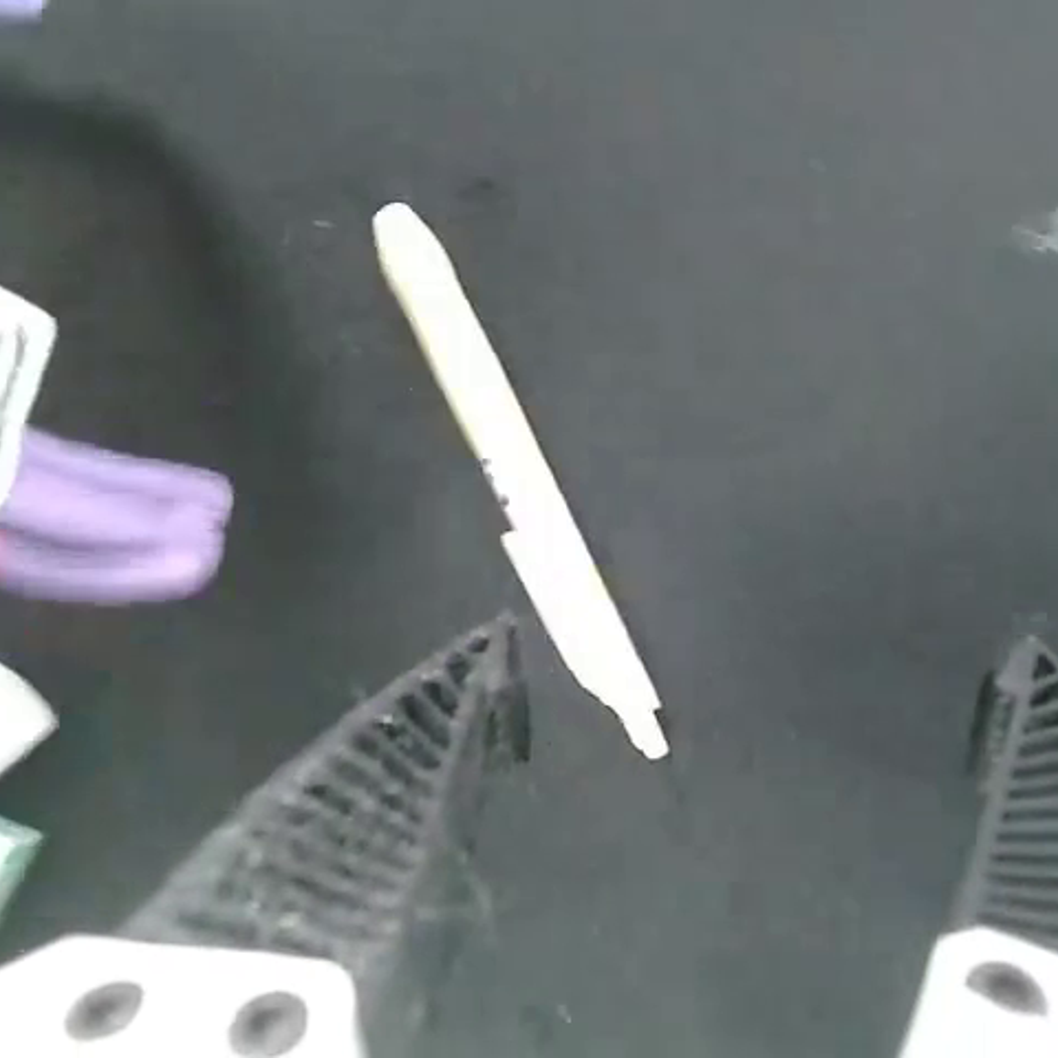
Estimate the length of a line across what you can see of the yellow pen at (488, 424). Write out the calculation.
Real span ≈ 14.9 cm
Opposite edges: (386, 208), (644, 754)
Span in pixels = sqrt((644 - 386)^2 + (754 - 208)^2) = 604 px
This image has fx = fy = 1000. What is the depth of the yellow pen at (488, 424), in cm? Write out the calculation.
Depth = focal length * real span / span in pixels = 1000 * 14.9 / 604 = 24.7 cm
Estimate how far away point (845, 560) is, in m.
0.250
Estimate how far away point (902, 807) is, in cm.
23.6
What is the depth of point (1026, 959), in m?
0.076
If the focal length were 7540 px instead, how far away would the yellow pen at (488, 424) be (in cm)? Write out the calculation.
Depth = focal length * real span / span in pixels = 7540 * 14.9 / 604 = 186.0 cm
